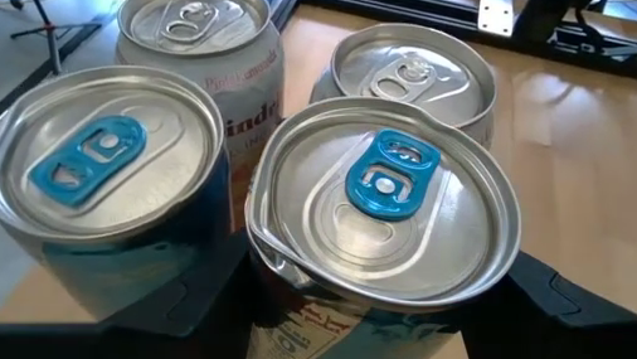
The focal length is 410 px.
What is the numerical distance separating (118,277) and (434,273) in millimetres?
67

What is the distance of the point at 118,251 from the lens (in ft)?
0.267

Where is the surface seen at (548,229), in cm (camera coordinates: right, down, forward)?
(23.8, 5.2, 43.1)

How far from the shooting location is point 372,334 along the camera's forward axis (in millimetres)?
75

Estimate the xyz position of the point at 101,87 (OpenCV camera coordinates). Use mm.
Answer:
(-56, -24, 102)

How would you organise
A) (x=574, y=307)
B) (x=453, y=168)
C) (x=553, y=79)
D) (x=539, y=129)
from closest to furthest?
(x=574, y=307) → (x=453, y=168) → (x=539, y=129) → (x=553, y=79)

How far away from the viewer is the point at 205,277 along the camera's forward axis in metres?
0.074

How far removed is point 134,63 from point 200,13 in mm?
31

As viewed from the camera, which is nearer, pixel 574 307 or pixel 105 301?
pixel 574 307

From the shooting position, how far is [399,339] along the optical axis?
0.251 feet

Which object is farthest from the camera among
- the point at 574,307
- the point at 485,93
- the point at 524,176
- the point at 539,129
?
the point at 539,129

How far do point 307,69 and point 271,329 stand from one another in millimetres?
500

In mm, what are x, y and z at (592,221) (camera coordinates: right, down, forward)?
(291, 44, 443)

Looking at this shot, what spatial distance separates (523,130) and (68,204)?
0.540m

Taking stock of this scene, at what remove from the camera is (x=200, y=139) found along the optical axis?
9.6 centimetres

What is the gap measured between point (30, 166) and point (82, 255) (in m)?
0.024

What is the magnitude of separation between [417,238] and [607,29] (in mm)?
793

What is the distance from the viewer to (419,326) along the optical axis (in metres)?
0.074

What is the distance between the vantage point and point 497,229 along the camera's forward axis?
0.081m

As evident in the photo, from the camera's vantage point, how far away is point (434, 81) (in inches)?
5.13

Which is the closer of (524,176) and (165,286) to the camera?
(165,286)

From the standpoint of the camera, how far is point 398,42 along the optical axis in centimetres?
14.1

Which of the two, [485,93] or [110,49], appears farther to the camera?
[110,49]
